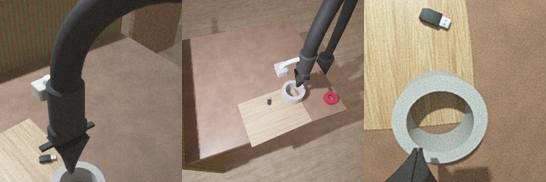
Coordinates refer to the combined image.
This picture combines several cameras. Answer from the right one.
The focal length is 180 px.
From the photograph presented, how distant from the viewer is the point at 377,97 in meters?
0.221

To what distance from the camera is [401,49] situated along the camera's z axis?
0.695 feet

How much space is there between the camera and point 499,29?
228 mm

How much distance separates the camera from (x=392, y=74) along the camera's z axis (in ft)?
0.713

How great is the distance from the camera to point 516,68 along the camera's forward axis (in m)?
0.244

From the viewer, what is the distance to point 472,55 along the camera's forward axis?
0.230 m

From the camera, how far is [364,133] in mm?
233

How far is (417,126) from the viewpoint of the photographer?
23.9cm

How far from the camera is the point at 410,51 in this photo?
0.215 metres
